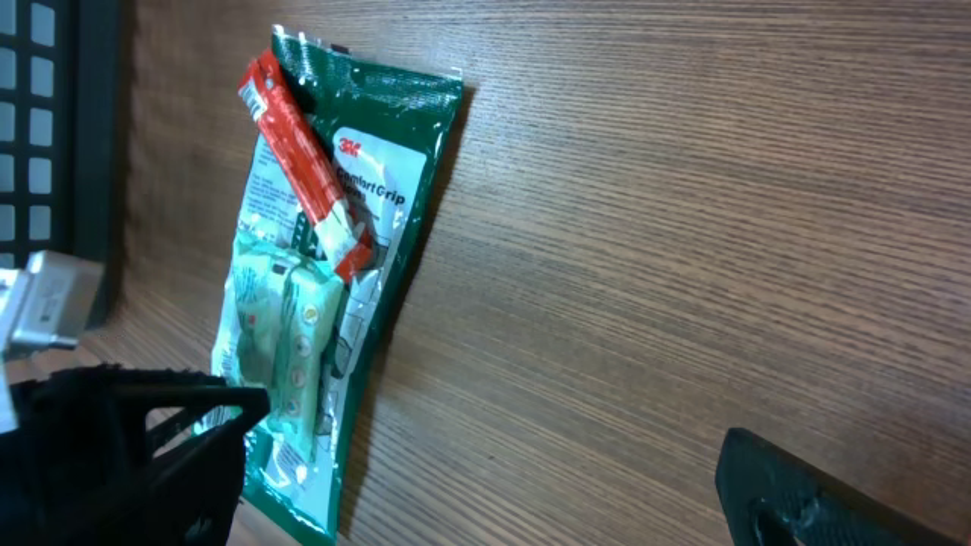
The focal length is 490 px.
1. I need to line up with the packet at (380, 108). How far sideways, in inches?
2 in to the left
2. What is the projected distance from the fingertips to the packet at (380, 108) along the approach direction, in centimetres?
Around 20 cm
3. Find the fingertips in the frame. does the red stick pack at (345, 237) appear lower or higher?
Higher
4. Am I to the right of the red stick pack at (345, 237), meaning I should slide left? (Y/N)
Y
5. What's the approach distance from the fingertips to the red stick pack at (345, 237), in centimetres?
Around 17 cm
